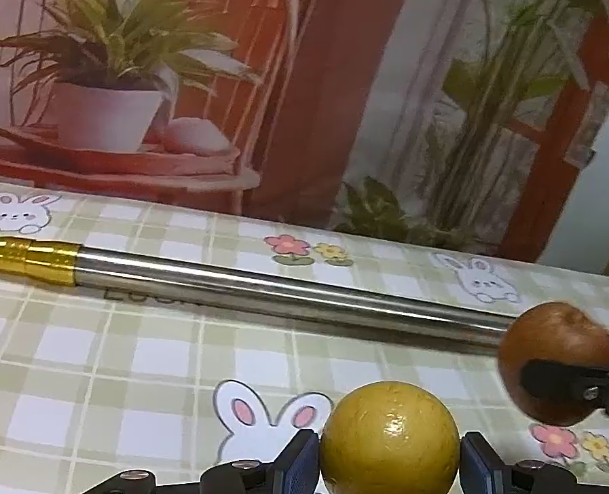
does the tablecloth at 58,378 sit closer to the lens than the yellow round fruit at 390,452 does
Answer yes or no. no
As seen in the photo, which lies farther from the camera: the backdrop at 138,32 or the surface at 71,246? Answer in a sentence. Comparing the surface at 71,246 and the backdrop at 138,32, the more distant object is the backdrop at 138,32.
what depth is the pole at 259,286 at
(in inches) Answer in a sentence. Relative to the camera, the pole at 259,286 sits at a depth of 13.5 inches.
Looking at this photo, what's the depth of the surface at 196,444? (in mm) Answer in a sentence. The surface at 196,444 sits 247 millimeters from the camera.
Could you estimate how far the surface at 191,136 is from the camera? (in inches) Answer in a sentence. The surface at 191,136 has a depth from the camera of 23.7 inches.
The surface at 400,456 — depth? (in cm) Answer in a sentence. The range from the camera to the surface at 400,456 is 11.4 centimeters.
